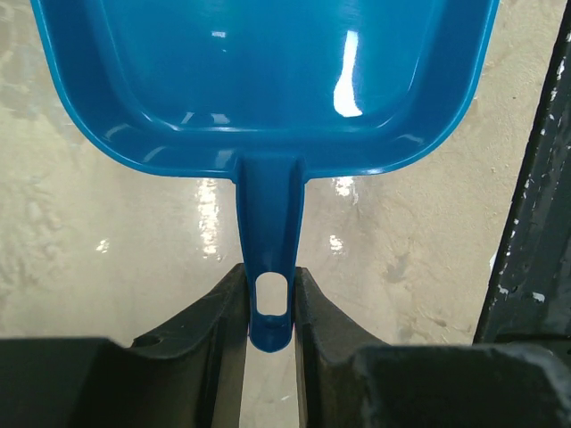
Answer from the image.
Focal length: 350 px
Query: which is deeper the spot at column 87, row 183 or the blue plastic dustpan at pixel column 268, row 70
Result: The spot at column 87, row 183.
Query: Estimate depth: the spot at column 417, row 337. Report lengths in inches.
Result: ~10.2 inches.
Query: Given the spot at column 513, row 94 and the spot at column 271, row 199, return the one closer to the camera.
Result: The spot at column 271, row 199.
Query: how far is it the spot at column 336, row 19 to the blue plastic dustpan at pixel column 268, row 70
Report lengths in inches.
Result: ~1.1 inches.
Query: Less than 6.7 inches between the lens and the spot at column 191, row 26? (yes/no)
Result: Yes.
Query: How far back from the lens is the spot at column 274, row 61 (inches)?
Result: ~4.7 inches.
Query: Q: distance between the spot at column 417, row 337 and the spot at column 191, row 26 (inches)?
Result: ~9.8 inches.
